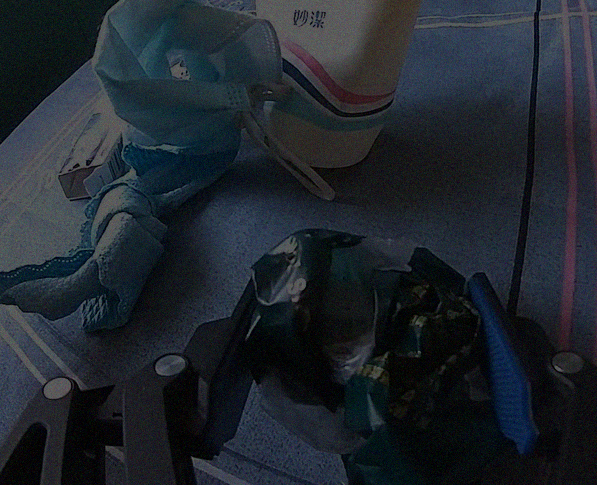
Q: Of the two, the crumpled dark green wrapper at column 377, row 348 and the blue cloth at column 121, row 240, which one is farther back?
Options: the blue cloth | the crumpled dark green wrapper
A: the blue cloth
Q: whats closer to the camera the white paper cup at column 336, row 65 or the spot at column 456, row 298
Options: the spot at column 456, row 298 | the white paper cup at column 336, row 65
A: the spot at column 456, row 298
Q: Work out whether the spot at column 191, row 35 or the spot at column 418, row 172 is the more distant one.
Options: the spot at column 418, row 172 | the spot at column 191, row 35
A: the spot at column 418, row 172
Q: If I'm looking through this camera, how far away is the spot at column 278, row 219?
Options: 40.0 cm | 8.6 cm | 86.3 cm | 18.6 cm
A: 18.6 cm
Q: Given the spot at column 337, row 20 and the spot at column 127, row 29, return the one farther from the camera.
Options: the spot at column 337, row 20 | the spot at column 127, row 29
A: the spot at column 337, row 20
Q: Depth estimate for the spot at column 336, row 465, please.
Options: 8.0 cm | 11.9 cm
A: 11.9 cm
